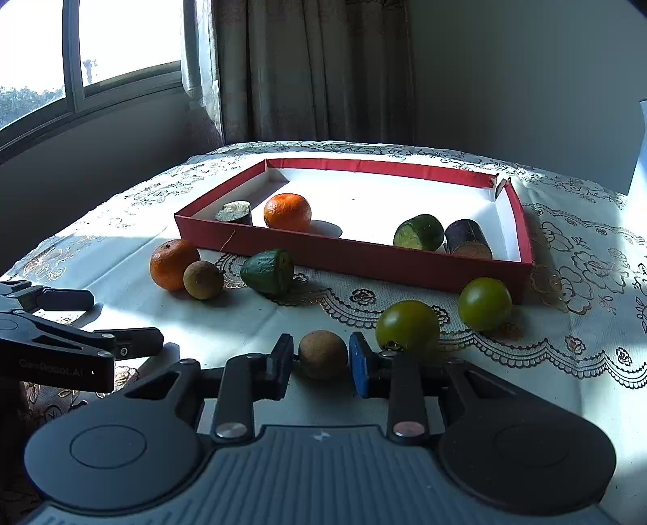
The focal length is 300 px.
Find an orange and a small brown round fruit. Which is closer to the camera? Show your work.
Orange: at (286, 213), depth ≈ 26.6 cm
Small brown round fruit: at (324, 353), depth ≈ 14.8 cm
Depths: 14.8 < 26.6
Answer: small brown round fruit
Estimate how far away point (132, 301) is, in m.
0.222
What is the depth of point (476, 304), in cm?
16.3
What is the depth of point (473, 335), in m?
0.172
